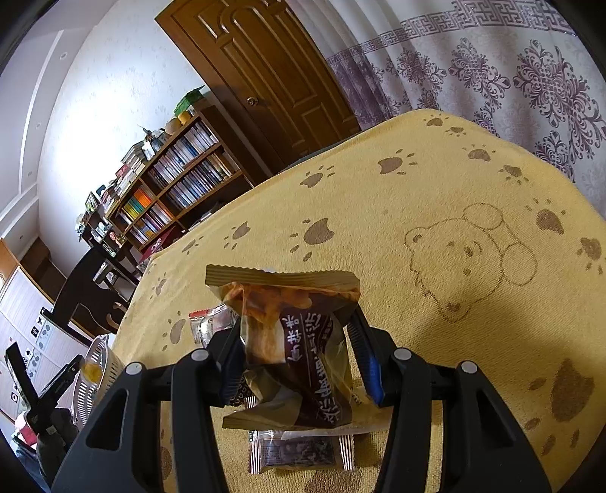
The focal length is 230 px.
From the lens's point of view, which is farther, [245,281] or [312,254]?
[312,254]

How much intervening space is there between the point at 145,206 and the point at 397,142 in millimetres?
2235

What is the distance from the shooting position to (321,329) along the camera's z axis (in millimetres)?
87

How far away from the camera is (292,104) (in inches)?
54.59

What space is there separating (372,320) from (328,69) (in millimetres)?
1623

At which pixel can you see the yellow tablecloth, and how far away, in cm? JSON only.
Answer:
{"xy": [436, 212], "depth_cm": 19.6}

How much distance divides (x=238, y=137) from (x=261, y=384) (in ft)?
5.772

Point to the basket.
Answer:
[97, 372]

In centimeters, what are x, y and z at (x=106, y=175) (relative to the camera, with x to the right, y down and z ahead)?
(-207.2, -79.0, 174.6)

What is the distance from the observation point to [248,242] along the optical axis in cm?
34.7

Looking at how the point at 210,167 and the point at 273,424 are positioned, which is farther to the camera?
the point at 210,167

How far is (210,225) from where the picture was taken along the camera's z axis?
49.5 cm

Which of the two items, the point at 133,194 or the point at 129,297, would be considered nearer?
the point at 133,194

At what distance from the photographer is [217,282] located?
0.314 feet

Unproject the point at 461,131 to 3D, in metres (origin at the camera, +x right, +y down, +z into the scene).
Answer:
(0.239, -0.178, 0.255)

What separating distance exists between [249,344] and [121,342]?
0.481 meters

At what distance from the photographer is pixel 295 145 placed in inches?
62.95

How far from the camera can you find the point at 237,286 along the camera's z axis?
0.093 metres

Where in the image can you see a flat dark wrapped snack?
(299, 451)

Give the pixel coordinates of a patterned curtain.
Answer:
(492, 76)

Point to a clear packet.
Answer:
(208, 322)

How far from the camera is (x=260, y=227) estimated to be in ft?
1.172
